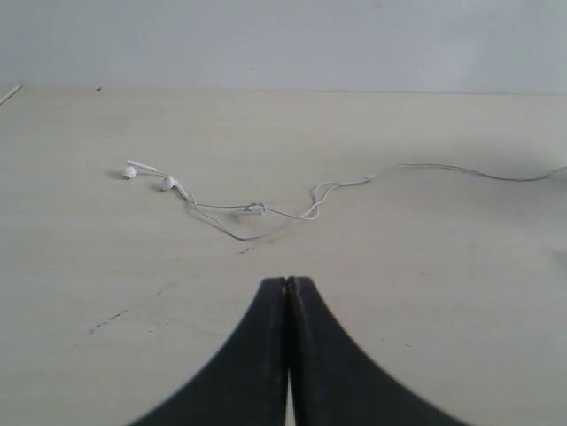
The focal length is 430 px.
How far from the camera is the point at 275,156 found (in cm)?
51.0

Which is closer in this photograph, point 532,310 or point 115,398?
point 115,398

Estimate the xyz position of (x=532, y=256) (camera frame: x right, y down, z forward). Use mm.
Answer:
(217, 55, 383)

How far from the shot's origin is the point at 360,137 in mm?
554

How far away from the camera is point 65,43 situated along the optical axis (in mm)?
612

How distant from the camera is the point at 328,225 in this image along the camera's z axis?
1.343 ft

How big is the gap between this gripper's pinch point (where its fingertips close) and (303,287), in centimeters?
1.5

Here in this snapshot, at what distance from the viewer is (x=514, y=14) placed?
0.600 metres

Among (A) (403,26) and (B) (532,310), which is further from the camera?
(A) (403,26)

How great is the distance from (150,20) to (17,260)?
0.372 meters

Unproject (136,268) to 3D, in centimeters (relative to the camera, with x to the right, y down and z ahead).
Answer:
(-11.9, 6.2, 35.8)

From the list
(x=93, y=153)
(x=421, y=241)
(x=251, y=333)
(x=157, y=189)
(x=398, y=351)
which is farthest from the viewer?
(x=93, y=153)

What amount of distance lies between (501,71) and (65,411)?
67.3 centimetres

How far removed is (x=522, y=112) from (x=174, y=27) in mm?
502

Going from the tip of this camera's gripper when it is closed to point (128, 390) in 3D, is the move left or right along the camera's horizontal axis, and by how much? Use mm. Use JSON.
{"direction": "left", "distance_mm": 97}

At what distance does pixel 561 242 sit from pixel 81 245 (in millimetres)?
426

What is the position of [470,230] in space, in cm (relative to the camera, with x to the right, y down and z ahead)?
(17.6, 3.5, 41.0)

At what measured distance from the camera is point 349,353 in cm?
7.9

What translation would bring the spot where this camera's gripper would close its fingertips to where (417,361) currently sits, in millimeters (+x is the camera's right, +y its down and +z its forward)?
(90, 81, 177)

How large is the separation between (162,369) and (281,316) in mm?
226

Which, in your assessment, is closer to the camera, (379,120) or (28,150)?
(28,150)

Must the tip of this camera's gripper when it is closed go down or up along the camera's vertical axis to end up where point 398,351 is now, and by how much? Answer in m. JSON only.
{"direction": "down", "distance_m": 0.077}

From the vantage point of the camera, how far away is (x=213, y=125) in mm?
570

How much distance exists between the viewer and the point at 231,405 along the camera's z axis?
6.3cm

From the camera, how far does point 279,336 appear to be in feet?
0.282

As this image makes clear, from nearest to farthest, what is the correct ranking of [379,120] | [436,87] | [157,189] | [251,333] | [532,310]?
1. [251,333]
2. [532,310]
3. [157,189]
4. [379,120]
5. [436,87]

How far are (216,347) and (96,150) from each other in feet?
1.021
